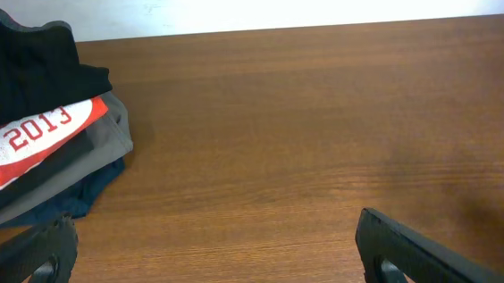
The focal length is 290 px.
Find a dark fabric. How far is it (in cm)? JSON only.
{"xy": [73, 201], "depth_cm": 39.5}
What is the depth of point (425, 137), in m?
0.488
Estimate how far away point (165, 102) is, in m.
0.544
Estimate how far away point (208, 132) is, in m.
0.499
